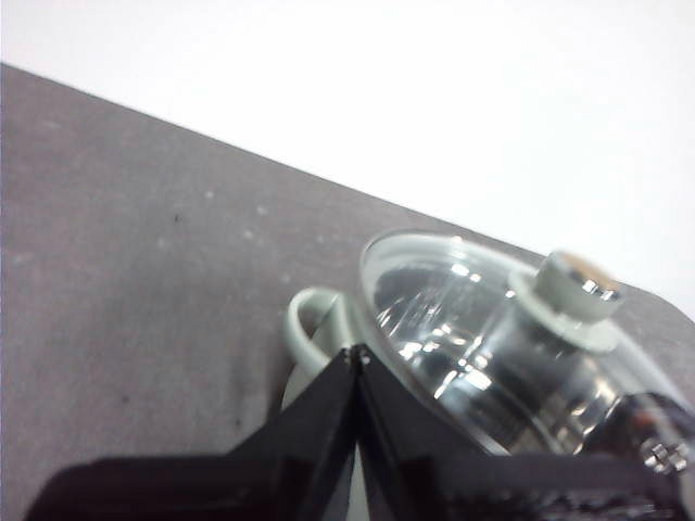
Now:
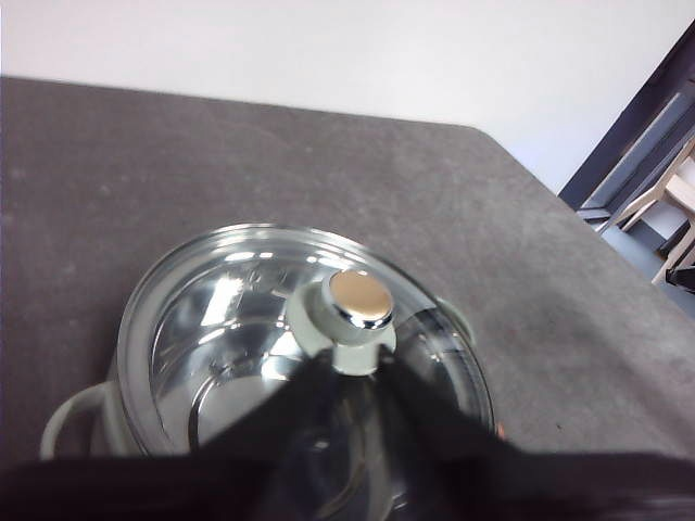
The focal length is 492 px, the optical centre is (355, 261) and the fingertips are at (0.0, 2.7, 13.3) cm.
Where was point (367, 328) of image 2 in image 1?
[596, 295]
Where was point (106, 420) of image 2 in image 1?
[335, 323]
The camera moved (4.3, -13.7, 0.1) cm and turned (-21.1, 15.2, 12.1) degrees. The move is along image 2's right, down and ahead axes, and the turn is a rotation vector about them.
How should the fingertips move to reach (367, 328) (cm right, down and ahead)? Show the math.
Same point in image 1: (596, 295)
Lens distortion: small
Corrected for the turn = (596, 295) rotated by (21.1, -15.2, -12.1) degrees = (441, 77)
Parallax in y = 77 - 328 = -251 px
Pixels from centre = 77 - 261 = -184 px
Depth = (focal length * move down - pixels from centre * move ahead) / parallax = (492 * (-13.7) - (-184) * 0.1) / (-251) = (-6740.4 - (-18.4)) / (-251) = -6722 / (-251) = 26.8 cm
Right of the camera = (x - centre x) * depth / focal length = (367 - 355) * 26.8 / 492 = 0.7 cm
Down from the camera = (y - centre y) * depth / focal length = (328 - 261) * 26.8 / 492 = 3.6 cm
Offset = (right, down, depth) - fingertips = (0.7, 3.6, 26.8) - (0.0, 2.7, 13.3) = (0.7, 0.9, 13.5) cm
Would closing now pinch that exact spot? no
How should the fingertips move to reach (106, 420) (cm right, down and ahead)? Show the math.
Same point in image 1: (335, 323)
Lens distortion: small
Corrected for the turn = (335, 323) rotated by (21.1, -15.2, -12.1) degrees = (192, 156)
Parallax in y = 156 - 420 = -264 px
Pixels from centre = 156 - 261 = -105 px
Depth = (focal length * move down - pixels from centre * move ahead) / parallax = (492 * (-13.7) - (-105) * 0.1) / (-264) = (-6740.4 - (-10.5)) / (-264) = -6729.9 / (-264) = 25.5 cm
Right of the camera = (x - centre x) * depth / focal length = (106 - 355) * 25.5 / 492 = -12.9 cm
Down from the camera = (y - centre y) * depth / focal length = (420 - 261) * 25.5 / 492 = 8.2 cm
Offset = (right, down, depth) - fingertips = (-12.9, 8.2, 25.5) - (0.0, 2.7, 13.3) = (-12.9, 5.5, 12.2) cm
Would closing now pinch that exact spot? no
